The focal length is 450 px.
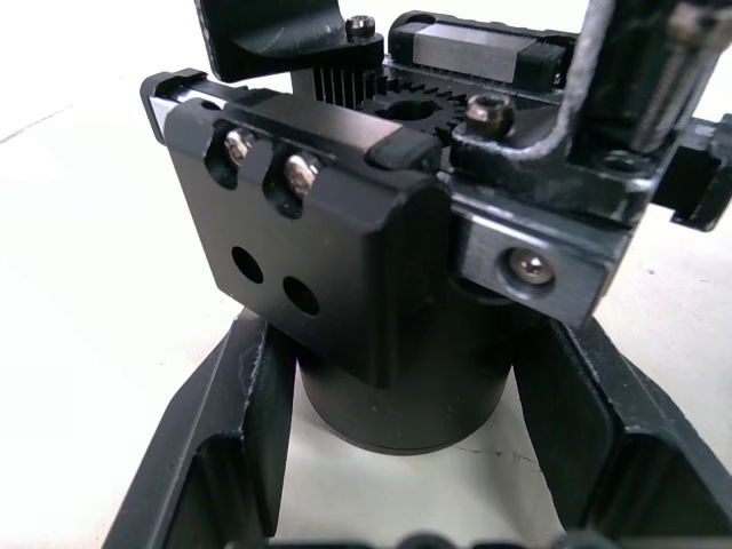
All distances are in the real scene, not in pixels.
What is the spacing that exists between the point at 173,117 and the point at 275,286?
0.028 m

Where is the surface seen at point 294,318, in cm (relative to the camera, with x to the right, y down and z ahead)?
(-1.0, 0.7, 6.2)

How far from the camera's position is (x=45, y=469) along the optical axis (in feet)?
0.287

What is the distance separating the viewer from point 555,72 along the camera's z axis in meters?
0.065

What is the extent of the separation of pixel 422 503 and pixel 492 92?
7.3 cm

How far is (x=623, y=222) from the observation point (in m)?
0.050

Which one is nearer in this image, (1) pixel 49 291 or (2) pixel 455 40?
(2) pixel 455 40

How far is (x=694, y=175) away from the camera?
6.1 cm

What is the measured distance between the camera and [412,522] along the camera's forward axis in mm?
81

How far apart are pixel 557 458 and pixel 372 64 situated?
2.78 inches

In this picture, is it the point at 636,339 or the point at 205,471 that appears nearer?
the point at 205,471

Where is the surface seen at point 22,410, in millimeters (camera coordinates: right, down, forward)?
(-76, 31, 98)

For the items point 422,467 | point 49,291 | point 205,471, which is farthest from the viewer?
point 49,291

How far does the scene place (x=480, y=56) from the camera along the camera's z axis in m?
0.069

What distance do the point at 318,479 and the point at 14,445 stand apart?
0.064 metres

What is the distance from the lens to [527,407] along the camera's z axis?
0.258 feet

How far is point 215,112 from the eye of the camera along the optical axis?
6.0cm

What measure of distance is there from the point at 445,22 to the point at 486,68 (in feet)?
0.044

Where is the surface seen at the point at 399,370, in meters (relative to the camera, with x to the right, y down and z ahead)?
(0.004, 0.013, 0.060)

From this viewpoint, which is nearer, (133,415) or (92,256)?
(133,415)

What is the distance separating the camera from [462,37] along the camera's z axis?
7.1 centimetres

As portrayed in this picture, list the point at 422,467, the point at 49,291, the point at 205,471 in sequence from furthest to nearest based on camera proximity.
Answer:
1. the point at 49,291
2. the point at 422,467
3. the point at 205,471

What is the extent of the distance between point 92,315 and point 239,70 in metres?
0.081
